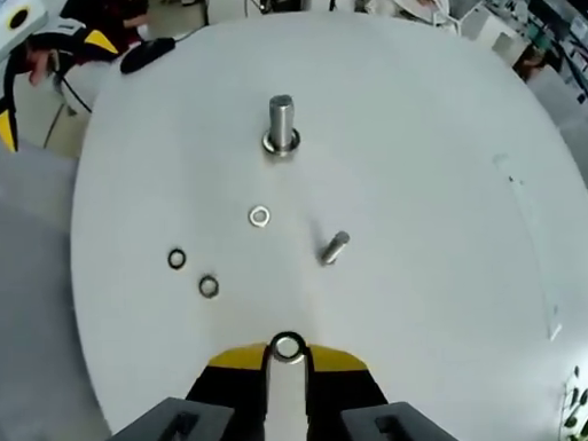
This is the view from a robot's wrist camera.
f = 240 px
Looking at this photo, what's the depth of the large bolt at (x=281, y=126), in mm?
193 millimetres.
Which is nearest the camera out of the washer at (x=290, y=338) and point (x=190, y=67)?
The washer at (x=290, y=338).
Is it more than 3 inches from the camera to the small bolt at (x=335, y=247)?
Yep.
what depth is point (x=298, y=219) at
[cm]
21.2 centimetres.
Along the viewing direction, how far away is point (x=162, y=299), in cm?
18.0 centimetres.
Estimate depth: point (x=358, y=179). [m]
0.230 metres.
